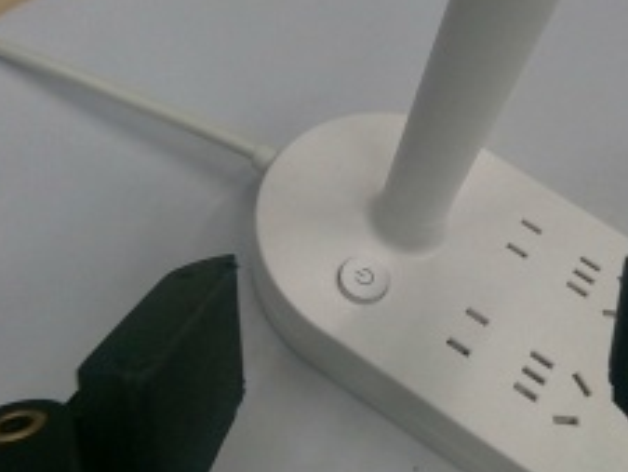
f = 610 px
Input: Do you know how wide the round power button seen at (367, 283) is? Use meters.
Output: Roughly 0.016 meters.
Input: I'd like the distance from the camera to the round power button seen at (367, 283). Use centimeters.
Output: Maybe 18.9 centimeters.
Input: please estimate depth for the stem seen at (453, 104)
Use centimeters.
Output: Depth: 14.7 centimeters.
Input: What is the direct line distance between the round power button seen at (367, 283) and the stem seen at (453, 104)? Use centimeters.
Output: Close to 6.5 centimeters.
